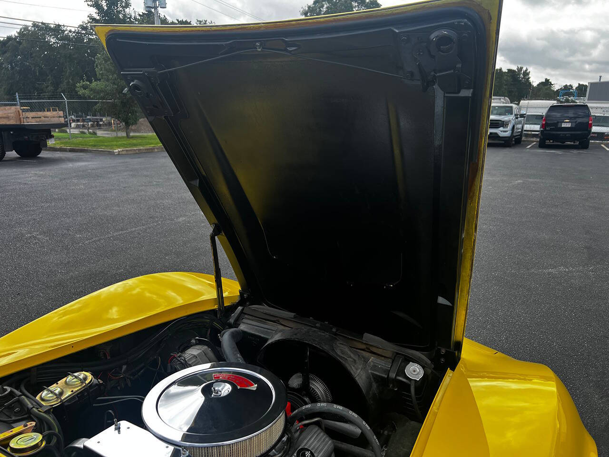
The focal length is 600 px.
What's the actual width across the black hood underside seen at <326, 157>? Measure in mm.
I'd say 1055 mm.
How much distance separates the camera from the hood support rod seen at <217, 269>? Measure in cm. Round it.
That's 204 cm.
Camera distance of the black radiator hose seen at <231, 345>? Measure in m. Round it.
That's 1.99 m.
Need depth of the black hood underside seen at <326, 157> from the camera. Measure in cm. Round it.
The camera is 187 cm from the black hood underside seen at <326, 157>.
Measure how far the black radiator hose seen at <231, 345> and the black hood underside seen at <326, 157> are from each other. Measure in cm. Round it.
69 cm or so.
